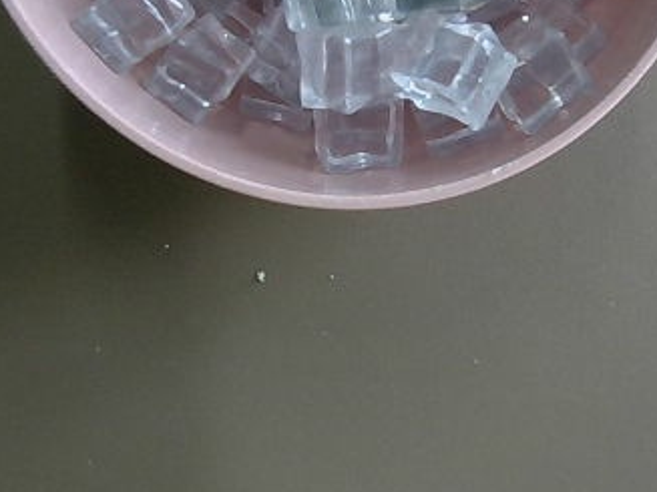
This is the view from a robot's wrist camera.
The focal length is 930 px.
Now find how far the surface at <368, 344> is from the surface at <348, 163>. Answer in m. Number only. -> 0.085
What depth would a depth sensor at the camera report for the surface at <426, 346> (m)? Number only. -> 0.338
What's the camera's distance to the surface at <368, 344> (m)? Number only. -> 0.338
